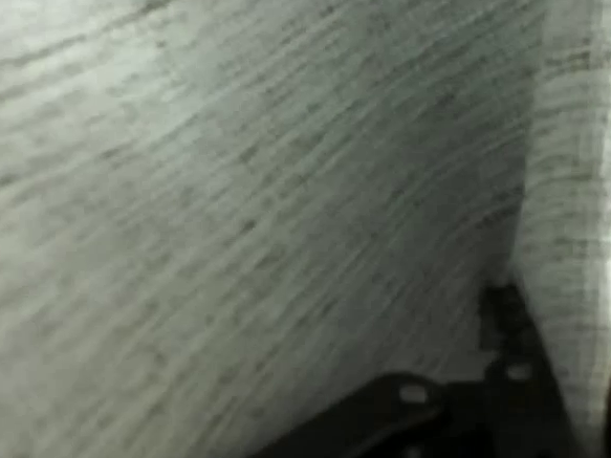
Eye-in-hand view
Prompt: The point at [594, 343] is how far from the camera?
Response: about 0.123 m

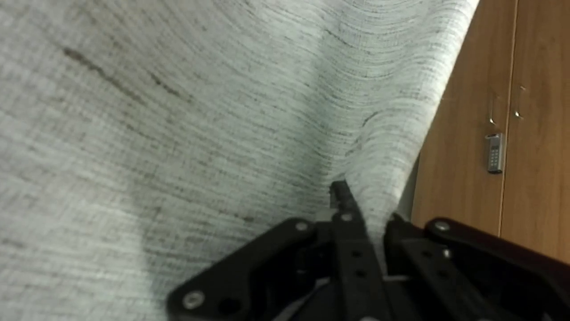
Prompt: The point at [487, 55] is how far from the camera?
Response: about 1.186 m

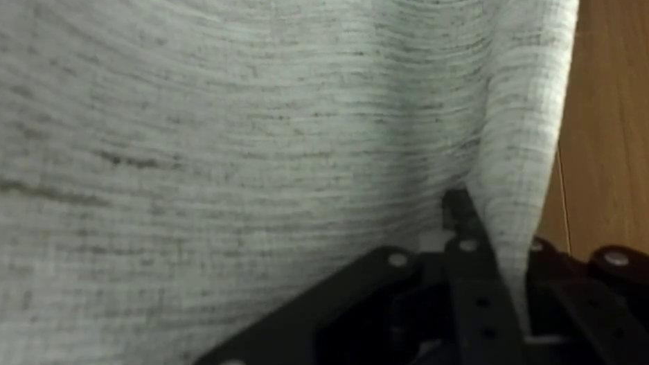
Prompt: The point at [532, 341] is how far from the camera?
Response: about 0.095 m

